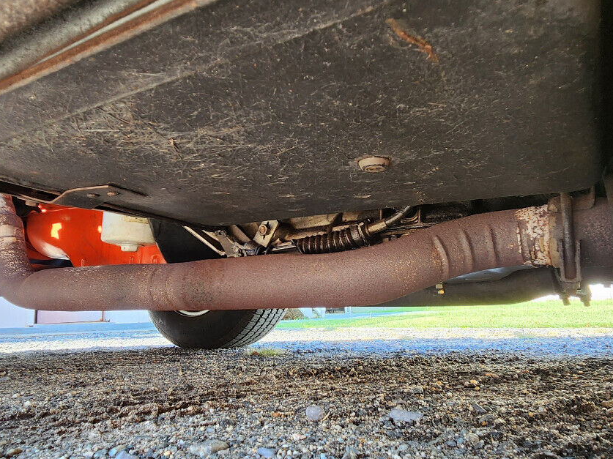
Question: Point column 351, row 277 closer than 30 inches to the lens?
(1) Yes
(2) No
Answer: 1

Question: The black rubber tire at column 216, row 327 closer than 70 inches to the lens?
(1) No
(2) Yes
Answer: 2

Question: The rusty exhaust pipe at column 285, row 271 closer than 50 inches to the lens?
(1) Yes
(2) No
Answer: 1

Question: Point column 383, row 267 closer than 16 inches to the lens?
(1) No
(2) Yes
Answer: 1

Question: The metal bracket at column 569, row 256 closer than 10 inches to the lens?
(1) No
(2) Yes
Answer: 1

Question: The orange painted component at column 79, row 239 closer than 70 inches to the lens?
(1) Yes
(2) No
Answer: 1

